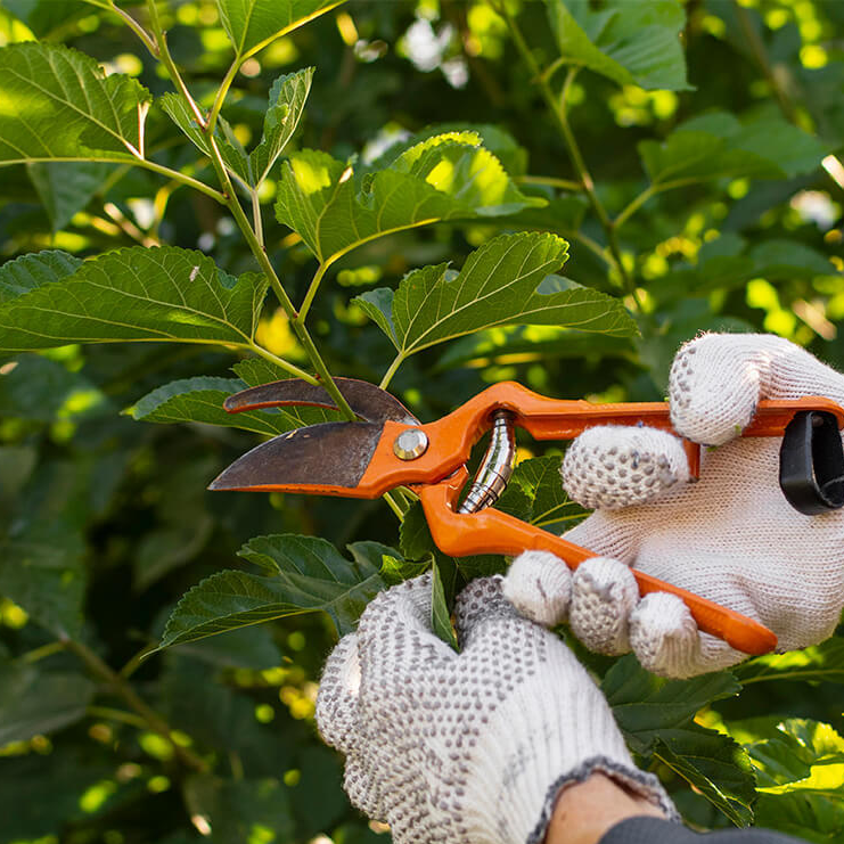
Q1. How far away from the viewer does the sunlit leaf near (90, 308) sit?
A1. 55.1cm.

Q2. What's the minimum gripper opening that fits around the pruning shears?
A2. 5.7cm.

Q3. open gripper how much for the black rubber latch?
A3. 2.1cm.

